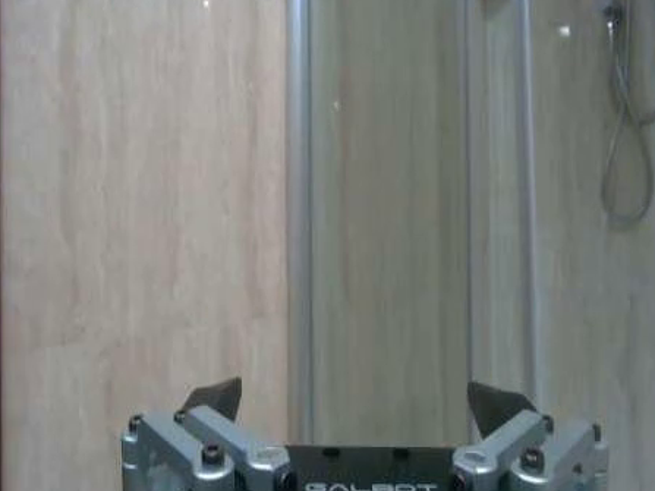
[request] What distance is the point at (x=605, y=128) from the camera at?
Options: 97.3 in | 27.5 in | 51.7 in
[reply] 51.7 in
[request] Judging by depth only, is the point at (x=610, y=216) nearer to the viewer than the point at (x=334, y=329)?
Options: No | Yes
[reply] No
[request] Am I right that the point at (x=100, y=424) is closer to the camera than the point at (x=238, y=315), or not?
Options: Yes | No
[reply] Yes
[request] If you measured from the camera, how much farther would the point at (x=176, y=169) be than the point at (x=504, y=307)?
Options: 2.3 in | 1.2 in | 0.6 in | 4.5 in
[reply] 4.5 in
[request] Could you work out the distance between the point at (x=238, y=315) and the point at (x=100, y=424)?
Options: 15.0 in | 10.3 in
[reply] 10.3 in
